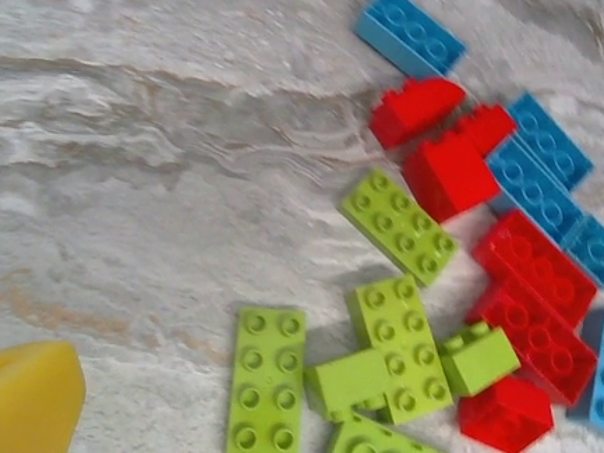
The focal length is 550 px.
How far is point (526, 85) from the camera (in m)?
0.372
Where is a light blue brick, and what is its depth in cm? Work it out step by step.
Position in the image: (401, 32)
Edges: (368, 5), (448, 70)
Apparent span = sqrt((448 - 368)^2 + (70 - 5)^2) = 103 px
Real span: about 6.3 cm
Depth = focal length * real span / apparent span = 550 * 6.3 / 103 = 33.6 cm
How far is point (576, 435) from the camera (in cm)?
28.9
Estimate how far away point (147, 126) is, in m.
0.282
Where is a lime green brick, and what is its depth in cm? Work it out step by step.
Position in the image: (388, 315)
Edges: (377, 283), (419, 416)
Apparent span = sqrt((419 - 377)^2 + (416 - 283)^2) = 139 px
Real span: about 6.3 cm
Depth = focal length * real span / apparent span = 550 * 6.3 / 139 = 24.9 cm
